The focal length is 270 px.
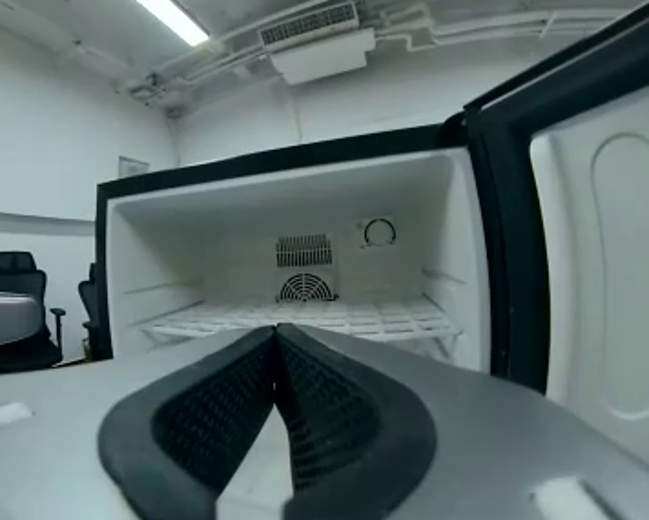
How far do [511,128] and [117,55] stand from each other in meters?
3.28

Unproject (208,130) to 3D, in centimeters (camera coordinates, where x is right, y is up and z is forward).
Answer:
(-142.4, 157.3, 294.1)

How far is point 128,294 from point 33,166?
2.63m

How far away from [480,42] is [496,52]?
0.19 meters

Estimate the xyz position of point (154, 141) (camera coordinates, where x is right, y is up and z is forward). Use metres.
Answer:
(-2.089, 1.393, 2.755)

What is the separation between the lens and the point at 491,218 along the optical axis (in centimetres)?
18.3

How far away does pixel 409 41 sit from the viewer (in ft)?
6.26

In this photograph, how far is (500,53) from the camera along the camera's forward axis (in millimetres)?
2075

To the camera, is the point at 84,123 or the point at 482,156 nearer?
the point at 482,156

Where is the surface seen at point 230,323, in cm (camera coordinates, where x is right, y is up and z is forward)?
(-11.5, -8.3, 33.7)

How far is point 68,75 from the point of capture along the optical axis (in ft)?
5.14

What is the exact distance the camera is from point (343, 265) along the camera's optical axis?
434 mm

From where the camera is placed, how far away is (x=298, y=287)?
0.44 metres

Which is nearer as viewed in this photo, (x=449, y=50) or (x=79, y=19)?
(x=79, y=19)

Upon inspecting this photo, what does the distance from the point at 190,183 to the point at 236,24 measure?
2.99m

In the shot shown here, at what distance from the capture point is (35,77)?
127.2cm

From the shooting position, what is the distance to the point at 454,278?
25.7 cm

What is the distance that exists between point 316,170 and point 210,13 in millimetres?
2924

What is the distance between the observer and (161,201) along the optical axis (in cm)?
26.0

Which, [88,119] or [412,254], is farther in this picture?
[88,119]

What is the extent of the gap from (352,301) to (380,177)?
0.734ft

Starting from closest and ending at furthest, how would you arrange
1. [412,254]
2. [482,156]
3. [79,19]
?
[482,156]
[412,254]
[79,19]

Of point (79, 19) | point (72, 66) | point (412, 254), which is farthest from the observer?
point (72, 66)
